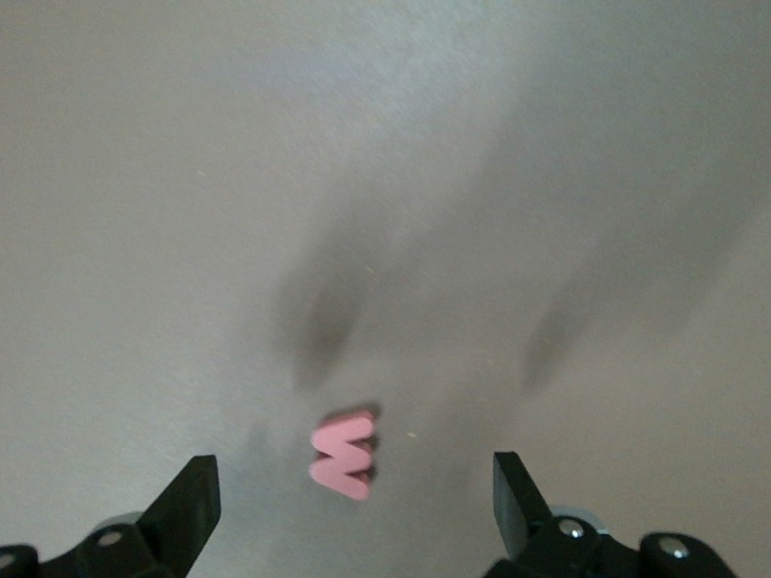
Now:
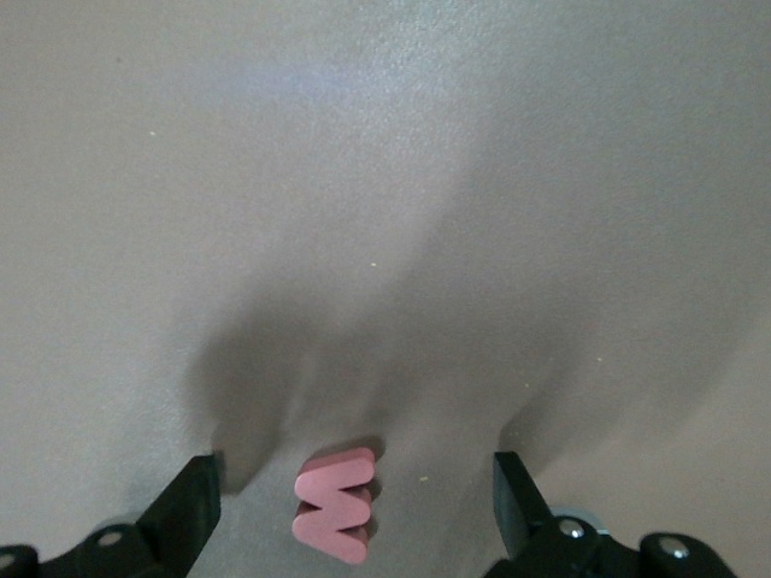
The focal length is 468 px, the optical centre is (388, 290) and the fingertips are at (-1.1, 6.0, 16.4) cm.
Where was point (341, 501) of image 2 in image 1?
[348, 452]
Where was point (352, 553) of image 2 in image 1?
[357, 491]
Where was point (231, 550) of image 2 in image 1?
[263, 490]
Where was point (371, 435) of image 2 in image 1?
[372, 400]
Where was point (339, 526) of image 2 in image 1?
[346, 471]
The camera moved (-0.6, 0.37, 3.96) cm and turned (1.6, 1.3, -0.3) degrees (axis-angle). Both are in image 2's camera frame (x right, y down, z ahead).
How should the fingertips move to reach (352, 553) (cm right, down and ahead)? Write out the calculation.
Match in image 1: (357, 491)
Lens distortion: small
With the camera's turn undone = (357, 491) rotated by (-1.6, -1.3, 0.3) degrees = (345, 507)
Disparity in y = 507 - 553 = -46 px
Pixels from centre = 507 - 290 = 217 px
Depth = (focal length * move down - pixels from centre * move ahead) / disparity = (468 * 0.37 - 217 * 3.96) / (-46) = (173.16 - 859.32) / (-46) = -686.16 / (-46) = 14.9 cm
Right of the camera = (x - centre x) * depth / focal length = (352 - 388) * 14.9 / 468 = -1.1 cm
Down from the camera = (y - centre y) * depth / focal length = (553 - 290) * 14.9 / 468 = 8.4 cm
From the fingertips = (right, down, depth) - fingertips = (-1.1, 8.4, 14.9) - (-1.1, 6.0, 16.4) = (0.0, 2.4, -1.5) cm
Between the fingers? no
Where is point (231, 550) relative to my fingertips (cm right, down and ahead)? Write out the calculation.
Match in image 1: (263, 490)
Lens distortion: small
With the camera's turn undone = (263, 490) rotated by (-1.6, -1.3, 0.3) degrees = (249, 506)
Disparity in y = 506 - 550 = -44 px
Pixels from centre = 506 - 290 = 216 px
Depth = (focal length * move down - pixels from centre * move ahead) / disparity = (468 * 0.37 - 216 * 3.96) / (-44) = (173.16 - 855.36) / (-44) = -682.2 / (-44) = 15.5 cm
Right of the camera = (x - centre x) * depth / focal length = (231 - 388) * 15.5 / 468 = -5.2 cm
Down from the camera = (y - centre y) * depth / focal length = (550 - 290) * 15.5 / 468 = 8.6 cm
From the fingertips = (right, down, depth) - fingertips = (-5.2, 8.6, 15.5) - (-1.1, 6.0, 16.4) = (-4.1, 2.6, -0.9) cm
Between the fingers? no
